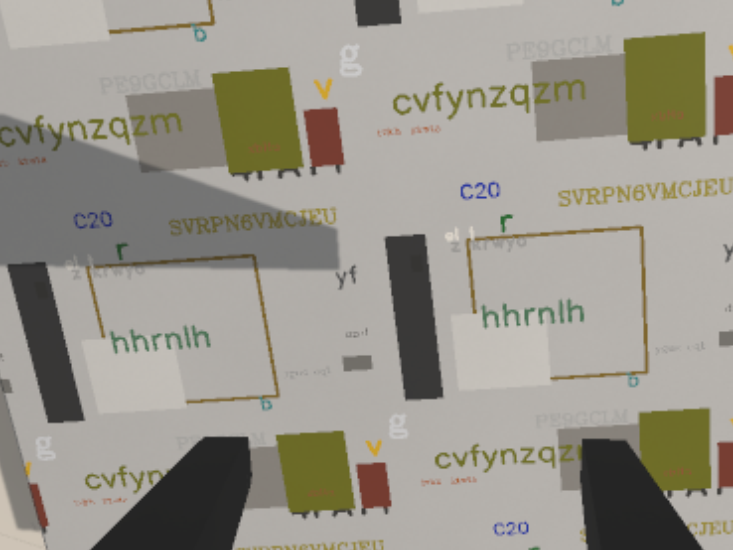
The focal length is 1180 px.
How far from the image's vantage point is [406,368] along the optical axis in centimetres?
21.9

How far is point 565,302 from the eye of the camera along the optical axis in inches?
8.27

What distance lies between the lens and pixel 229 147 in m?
0.21

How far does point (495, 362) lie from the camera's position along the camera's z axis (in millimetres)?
216

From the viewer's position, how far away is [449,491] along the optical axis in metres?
0.23

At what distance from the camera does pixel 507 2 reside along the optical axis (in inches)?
7.60

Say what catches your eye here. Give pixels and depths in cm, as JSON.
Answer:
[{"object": "box", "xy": [422, 227], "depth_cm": 20.8}]

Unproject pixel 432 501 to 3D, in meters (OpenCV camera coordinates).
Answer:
(0.013, 0.044, 0.228)

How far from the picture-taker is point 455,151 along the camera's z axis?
7.99 inches

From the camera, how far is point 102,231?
21.6 cm

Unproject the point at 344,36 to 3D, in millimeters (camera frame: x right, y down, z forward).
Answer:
(-3, -39, 198)
